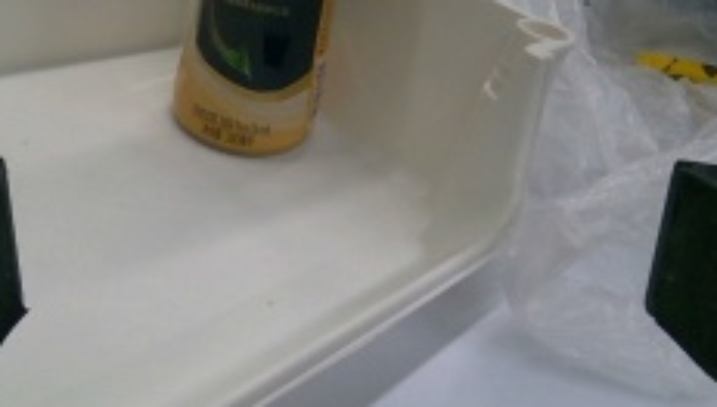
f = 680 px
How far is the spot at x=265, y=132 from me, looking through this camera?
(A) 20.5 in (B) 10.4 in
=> (B) 10.4 in
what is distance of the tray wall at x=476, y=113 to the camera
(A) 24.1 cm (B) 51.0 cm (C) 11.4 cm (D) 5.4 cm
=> (A) 24.1 cm
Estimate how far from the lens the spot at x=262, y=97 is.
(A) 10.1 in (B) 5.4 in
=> (A) 10.1 in
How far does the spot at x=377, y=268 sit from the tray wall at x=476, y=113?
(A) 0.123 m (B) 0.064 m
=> (B) 0.064 m
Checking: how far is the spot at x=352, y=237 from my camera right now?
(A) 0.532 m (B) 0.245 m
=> (B) 0.245 m
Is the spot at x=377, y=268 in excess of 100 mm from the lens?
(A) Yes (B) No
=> (A) Yes
